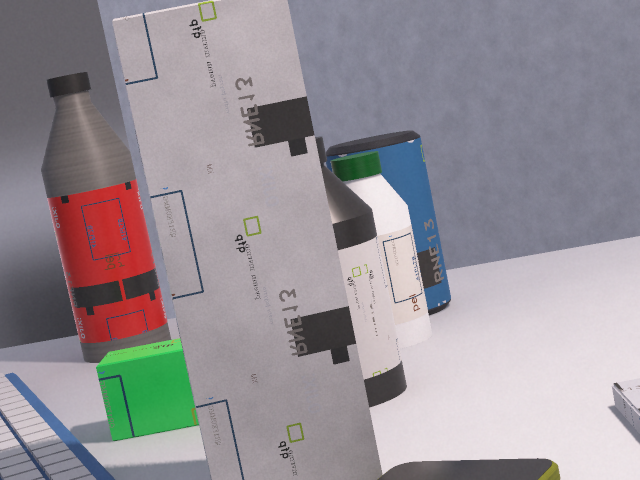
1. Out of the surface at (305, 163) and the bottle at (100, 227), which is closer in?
surface at (305, 163)
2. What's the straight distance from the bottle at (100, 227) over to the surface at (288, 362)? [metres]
0.434
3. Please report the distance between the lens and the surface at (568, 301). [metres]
0.834
